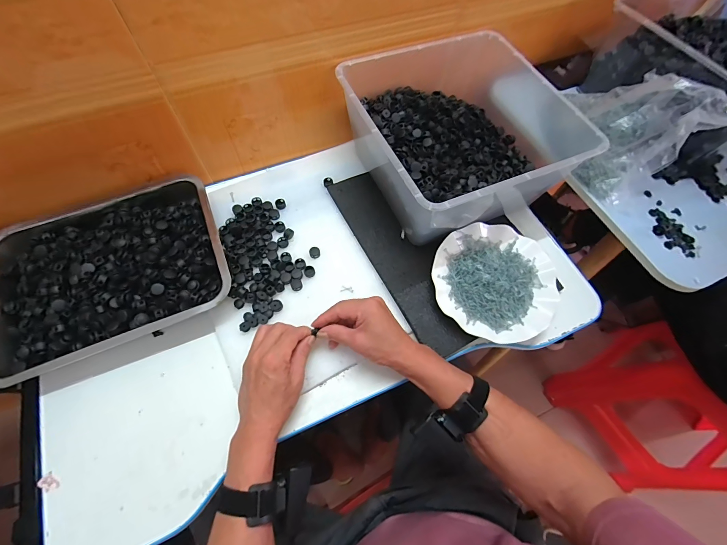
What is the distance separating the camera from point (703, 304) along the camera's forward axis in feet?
2.066

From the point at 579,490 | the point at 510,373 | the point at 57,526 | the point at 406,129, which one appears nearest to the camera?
the point at 579,490

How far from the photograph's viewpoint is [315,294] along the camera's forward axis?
49.7cm

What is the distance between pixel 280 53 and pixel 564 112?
0.433 meters

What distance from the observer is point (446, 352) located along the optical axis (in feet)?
1.502

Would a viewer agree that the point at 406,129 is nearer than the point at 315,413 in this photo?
No

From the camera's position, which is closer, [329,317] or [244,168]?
[329,317]

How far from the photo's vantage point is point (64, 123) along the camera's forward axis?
0.432 metres

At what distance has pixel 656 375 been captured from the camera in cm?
76.4

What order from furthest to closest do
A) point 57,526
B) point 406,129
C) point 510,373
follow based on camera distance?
point 510,373 → point 406,129 → point 57,526

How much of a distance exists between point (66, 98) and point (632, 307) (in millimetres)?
1570

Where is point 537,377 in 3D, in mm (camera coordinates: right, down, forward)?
(614, 373, 1147)

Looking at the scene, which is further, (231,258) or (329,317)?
(231,258)

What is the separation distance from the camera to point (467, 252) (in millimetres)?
500

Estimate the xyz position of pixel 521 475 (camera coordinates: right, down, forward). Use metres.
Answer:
(0.174, 0.223, 0.358)

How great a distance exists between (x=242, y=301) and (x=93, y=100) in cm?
32.2

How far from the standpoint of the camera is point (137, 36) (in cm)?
37.3

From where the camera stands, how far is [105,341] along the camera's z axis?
0.445 m

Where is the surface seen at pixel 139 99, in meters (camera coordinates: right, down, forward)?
(-0.298, -0.231, 0.433)

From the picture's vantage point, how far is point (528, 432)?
0.362m

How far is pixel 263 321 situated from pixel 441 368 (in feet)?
0.826

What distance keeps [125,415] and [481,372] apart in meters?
0.891

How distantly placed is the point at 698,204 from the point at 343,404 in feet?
2.150
